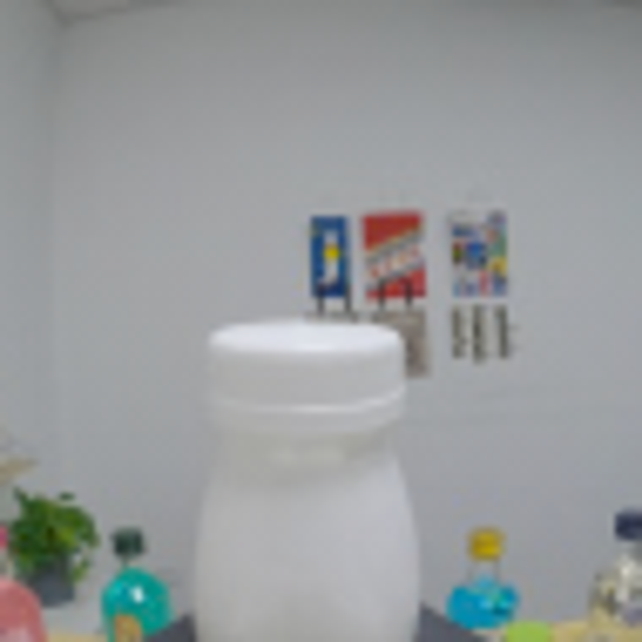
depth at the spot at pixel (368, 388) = 0.1 m
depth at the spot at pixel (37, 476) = 1.8 m
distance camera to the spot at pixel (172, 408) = 2.0 m
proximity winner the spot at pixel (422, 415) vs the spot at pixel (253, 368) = the spot at pixel (253, 368)
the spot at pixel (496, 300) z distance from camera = 2.0 m
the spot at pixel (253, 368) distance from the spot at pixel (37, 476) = 2.0 m
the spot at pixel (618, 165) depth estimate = 2.0 m
